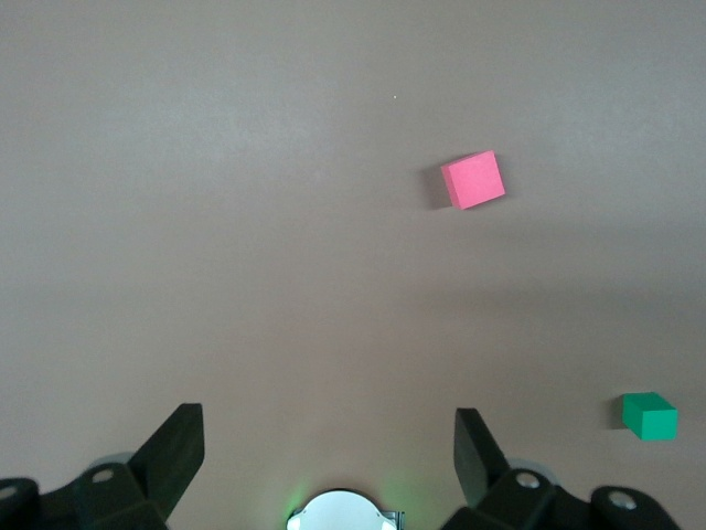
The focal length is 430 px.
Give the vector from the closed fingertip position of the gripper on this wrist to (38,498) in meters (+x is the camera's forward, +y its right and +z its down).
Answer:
(-0.064, -0.065, -0.008)

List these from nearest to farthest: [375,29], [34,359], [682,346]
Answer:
1. [375,29]
2. [682,346]
3. [34,359]

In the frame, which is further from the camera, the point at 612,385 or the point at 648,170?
the point at 612,385

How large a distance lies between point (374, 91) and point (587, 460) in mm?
674

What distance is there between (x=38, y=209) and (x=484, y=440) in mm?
741

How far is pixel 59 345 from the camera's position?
2.257ft

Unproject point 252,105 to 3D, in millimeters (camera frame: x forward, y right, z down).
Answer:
(592, -145, -228)

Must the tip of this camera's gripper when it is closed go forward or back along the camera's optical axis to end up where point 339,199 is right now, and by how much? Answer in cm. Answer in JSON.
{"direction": "forward", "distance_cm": 45.3}

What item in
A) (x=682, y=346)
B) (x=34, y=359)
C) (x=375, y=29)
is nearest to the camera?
(x=375, y=29)

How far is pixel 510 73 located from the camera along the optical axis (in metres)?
0.570

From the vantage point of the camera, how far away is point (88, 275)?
2.160 ft

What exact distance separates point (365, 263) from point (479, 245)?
0.168 m

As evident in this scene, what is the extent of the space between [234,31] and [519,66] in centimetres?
38.5

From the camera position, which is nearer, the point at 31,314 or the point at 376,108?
the point at 376,108

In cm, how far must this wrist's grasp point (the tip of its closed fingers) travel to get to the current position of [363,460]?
60.9

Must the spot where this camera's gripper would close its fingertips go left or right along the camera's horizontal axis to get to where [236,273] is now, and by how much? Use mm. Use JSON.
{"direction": "left", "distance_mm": 171}

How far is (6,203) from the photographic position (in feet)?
2.090

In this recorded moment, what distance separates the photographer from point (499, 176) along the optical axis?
0.546 metres

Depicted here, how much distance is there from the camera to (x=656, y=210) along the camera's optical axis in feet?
1.983

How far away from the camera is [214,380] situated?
0.691m

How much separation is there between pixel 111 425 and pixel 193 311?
0.260m

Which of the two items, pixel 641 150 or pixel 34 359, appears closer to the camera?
pixel 641 150

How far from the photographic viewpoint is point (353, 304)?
2.142ft

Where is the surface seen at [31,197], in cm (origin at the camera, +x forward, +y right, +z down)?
(63.3, -48.6, -10.8)

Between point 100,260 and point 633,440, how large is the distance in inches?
35.17

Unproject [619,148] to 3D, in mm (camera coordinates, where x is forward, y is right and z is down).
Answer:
(587, 364, -168)

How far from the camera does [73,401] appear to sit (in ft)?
2.331
